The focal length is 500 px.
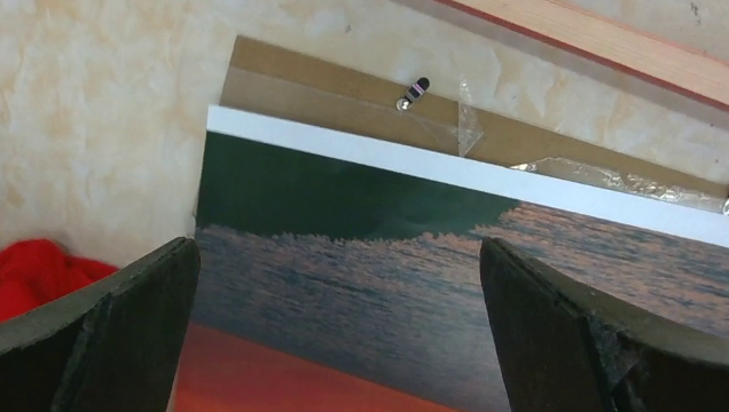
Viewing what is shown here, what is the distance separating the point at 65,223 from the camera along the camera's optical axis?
0.357 meters

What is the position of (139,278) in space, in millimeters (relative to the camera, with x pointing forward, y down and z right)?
(106, 16, -49)

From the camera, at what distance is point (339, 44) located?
0.949ft

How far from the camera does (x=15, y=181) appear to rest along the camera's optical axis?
1.187 ft

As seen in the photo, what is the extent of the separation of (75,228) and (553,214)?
0.327 m

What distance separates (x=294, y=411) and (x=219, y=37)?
25.0cm

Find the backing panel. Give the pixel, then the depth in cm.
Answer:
(324, 85), 29.4 cm

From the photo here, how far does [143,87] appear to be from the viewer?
1.060 ft

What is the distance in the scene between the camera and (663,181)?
262mm

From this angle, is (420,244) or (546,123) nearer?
(546,123)

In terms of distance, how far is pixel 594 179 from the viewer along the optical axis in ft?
0.881

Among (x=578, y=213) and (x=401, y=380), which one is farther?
(x=401, y=380)

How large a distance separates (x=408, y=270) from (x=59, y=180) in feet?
0.866

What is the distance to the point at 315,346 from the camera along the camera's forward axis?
0.320 meters

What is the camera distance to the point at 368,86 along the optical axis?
0.289 metres

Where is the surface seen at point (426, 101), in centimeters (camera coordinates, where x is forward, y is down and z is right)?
(28.2, -6.0, 3.5)

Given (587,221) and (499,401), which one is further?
(499,401)

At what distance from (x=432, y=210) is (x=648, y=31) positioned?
143 mm
